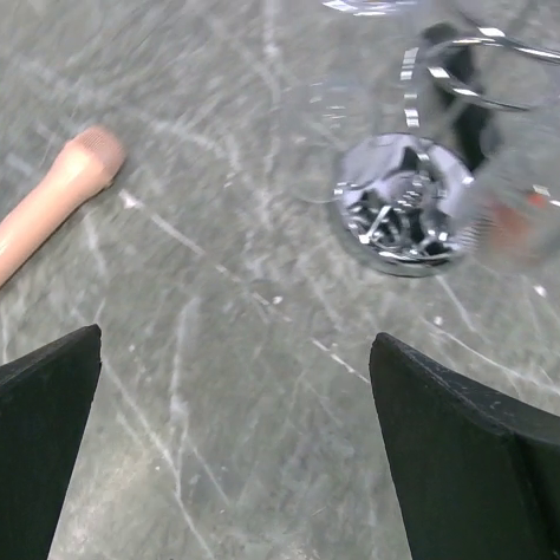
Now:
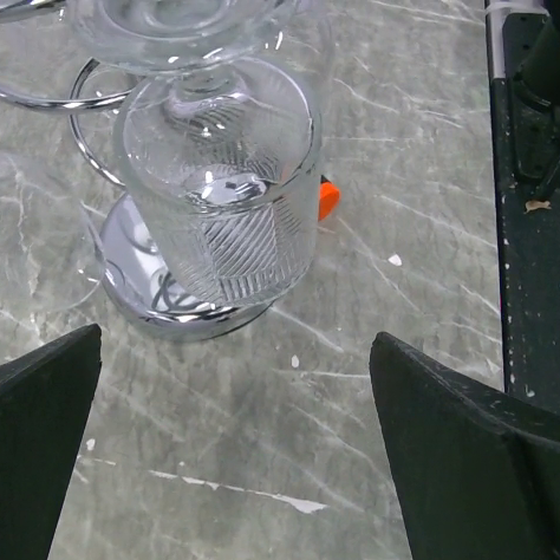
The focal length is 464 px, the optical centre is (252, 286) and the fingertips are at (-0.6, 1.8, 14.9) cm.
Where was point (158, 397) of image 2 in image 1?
[335, 294]
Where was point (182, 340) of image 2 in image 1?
[366, 264]
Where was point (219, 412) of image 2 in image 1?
[372, 326]
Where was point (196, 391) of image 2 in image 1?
[362, 303]
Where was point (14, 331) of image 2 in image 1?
[249, 194]
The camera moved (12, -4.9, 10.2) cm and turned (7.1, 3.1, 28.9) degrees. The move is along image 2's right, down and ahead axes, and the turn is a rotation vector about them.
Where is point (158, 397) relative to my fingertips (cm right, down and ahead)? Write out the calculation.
Same point in image 1: (335, 294)
Lens distortion: small
Without the rotation = (335, 294) rotated by (-7.1, -3.1, -28.9) degrees = (318, 314)
Disparity in x = 318 − 158 = 160 px
Pixels from centre = 318 − 252 = 66 px
Depth = (focal length × move right − pixels from centre × move ahead) ÷ disparity = (464 × 12 − 66 × 10.2) ÷ 160 = (5568 − 673.2) ÷ 160 = 4894.8 ÷ 160 = 30.6 cm
Right of the camera = (x − centre x) × depth ÷ focal length = (158 − 252) × 30.6 ÷ 464 = -6.2 cm
Down from the camera = (y − centre y) × depth ÷ focal length = (397 − 286) × 30.6 ÷ 464 = 7.3 cm
From the fingertips = (right, down, depth) − fingertips = (-6.2, 7.3, 30.6) − (-0.6, 1.8, 14.9) = (-5.6, 5.5, 15.7) cm
Between the fingers? no
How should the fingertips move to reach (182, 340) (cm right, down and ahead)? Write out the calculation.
Same point in image 1: (366, 264)
Lens distortion: small
Without the rotation = (366, 264) rotated by (-7.1, -3.1, -28.9) degrees = (330, 274)
Disparity in x = 330 − 182 = 148 px
Pixels from centre = 330 − 252 = 78 px
Depth = (focal length × move right − pixels from centre × move ahead) ÷ disparity = (464 × 12 − 78 × 10.2) ÷ 148 = (5568 − 795.6) ÷ 148 = 4772.4 ÷ 148 = 32.2 cm
Right of the camera = (x − centre x) × depth ÷ focal length = (182 − 252) × 32.2 ÷ 464 = -4.9 cm
Down from the camera = (y − centre y) × depth ÷ focal length = (340 − 286) × 32.2 ÷ 464 = 3.7 cm
From the fingertips = (right, down, depth) − fingertips = (-4.9, 3.7, 32.2) − (-0.6, 1.8, 14.9) = (-4.3, 1.9, 17.3) cm
Between the fingers? no
